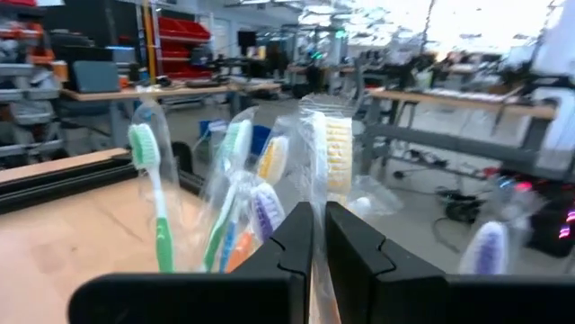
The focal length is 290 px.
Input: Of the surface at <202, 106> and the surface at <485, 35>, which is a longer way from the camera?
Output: The surface at <202, 106>.
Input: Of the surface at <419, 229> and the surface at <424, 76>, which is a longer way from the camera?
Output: The surface at <424, 76>.
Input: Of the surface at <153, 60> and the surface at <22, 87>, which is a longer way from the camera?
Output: The surface at <153, 60>.
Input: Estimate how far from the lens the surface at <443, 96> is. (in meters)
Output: 2.15 m.
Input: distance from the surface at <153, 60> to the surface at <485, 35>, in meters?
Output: 4.14 m.
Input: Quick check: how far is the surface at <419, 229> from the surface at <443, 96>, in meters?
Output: 1.00 m.
